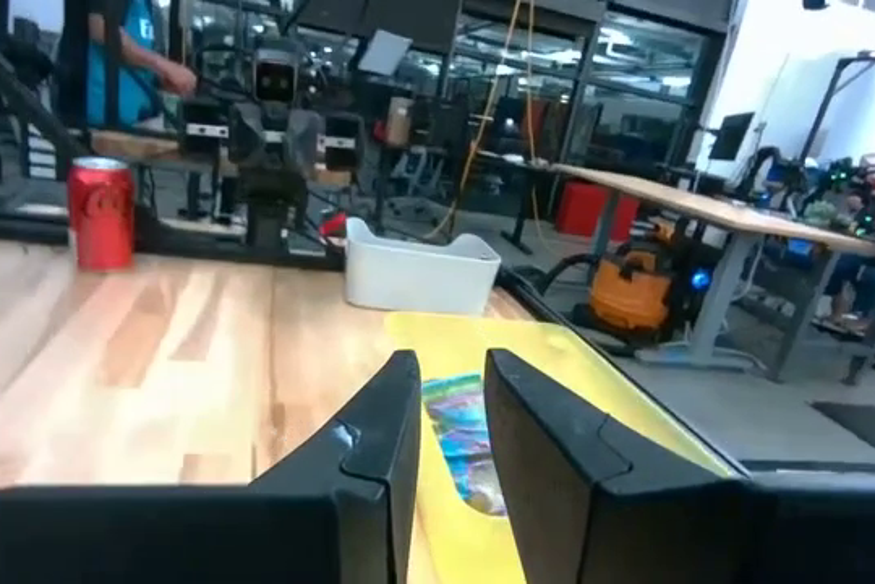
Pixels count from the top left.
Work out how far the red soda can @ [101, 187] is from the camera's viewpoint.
It's roughly 56.5 centimeters from the lens.
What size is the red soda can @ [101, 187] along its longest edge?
It's 12.4 centimeters long.
